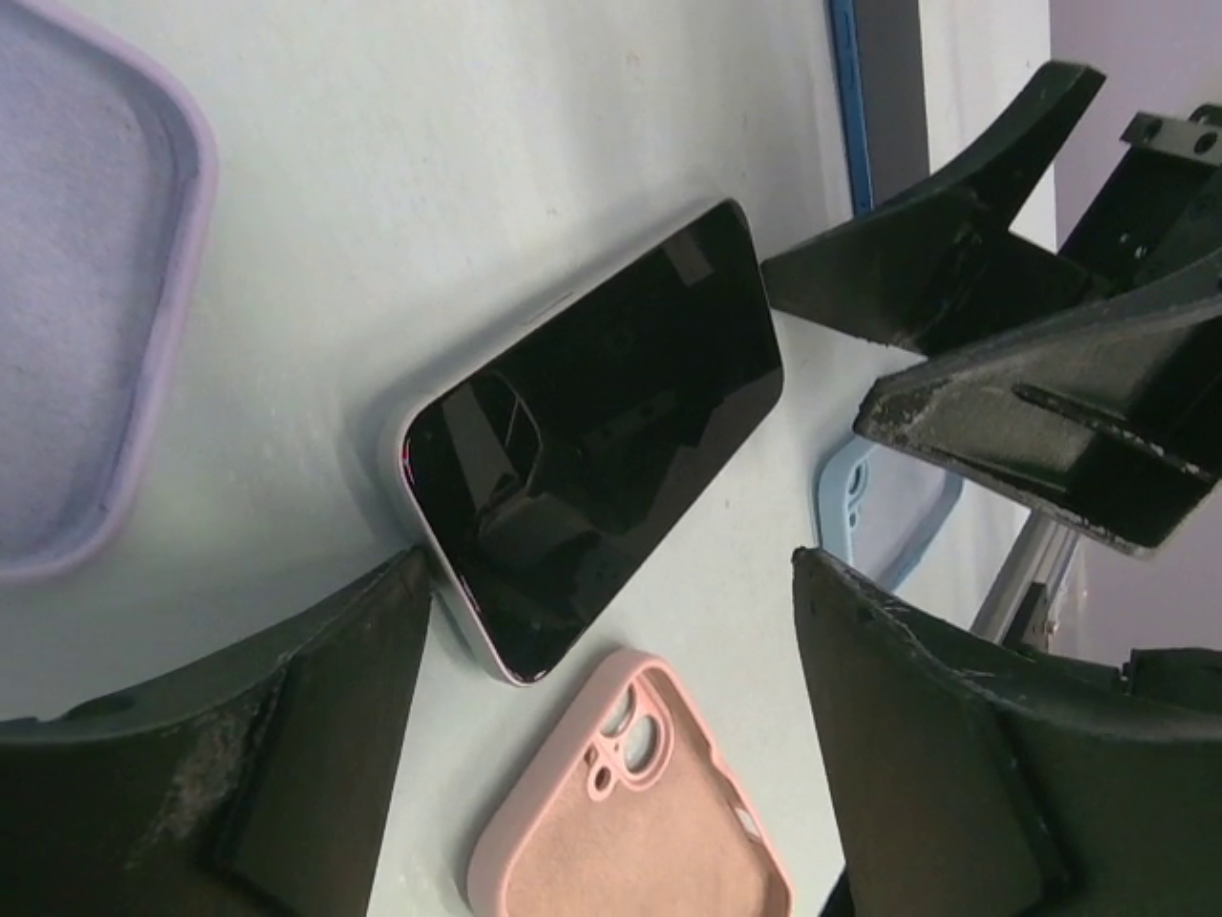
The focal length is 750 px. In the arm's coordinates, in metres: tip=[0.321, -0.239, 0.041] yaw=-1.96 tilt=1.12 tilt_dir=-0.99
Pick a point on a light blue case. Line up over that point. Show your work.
Light blue case: pixel (879, 507)
Where the gripper would land: (525, 541)
Error right in the image ≈ 0.222 m
Error up in the image ≈ -0.012 m, after correcting for the viewing angle (in raw pixels, the point is above the landing spot)
Image right, in the arm's axes = (cos(yaw), sin(yaw)) = (cos(-1.96), sin(-1.96)) = (-0.379, -0.925)
Image up, in the arm's axes = (-sin(yaw), cos(yaw)) = (0.925, -0.379)
Move = error right · image right + error up · image up = 0.222 · (-0.379, -0.925) + (-0.012) · (0.925, -0.379) = (-0.095, -0.201) m
New position = tip + move = (0.321, -0.239) + (-0.095, -0.201) = (0.226, -0.440) m
Length of the move = √((-0.095)² + (-0.201)²) = 0.222 m
Lined up before moving (within 0.02 m)? 0.222 ≥ 0.02, so no
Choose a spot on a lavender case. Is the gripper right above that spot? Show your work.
Lavender case: pixel (77, 285)
Where the gripper would land: (525, 541)
Error right in the image ≈ -0.080 m
Error up in the image ≈ 0.046 m
Image right, in the arm's axes = (cos(yaw), sin(yaw)) = (cos(-1.96), sin(-1.96)) = (-0.379, -0.925)
Image up, in the arm's axes = (-sin(yaw), cos(yaw)) = (0.925, -0.379)
Move = error right · image right + error up · image up = -0.080 · (-0.379, -0.925) + 0.046 · (0.925, -0.379) = (0.073, 0.057) m
New position = tip + move = (0.321, -0.239) + (0.073, 0.057) = (0.394, -0.182) m
Length of the move = √(0.073² + 0.057²) = 0.093 m
Lined up (within 0.02 m)? 0.093 ≥ 0.02, so no
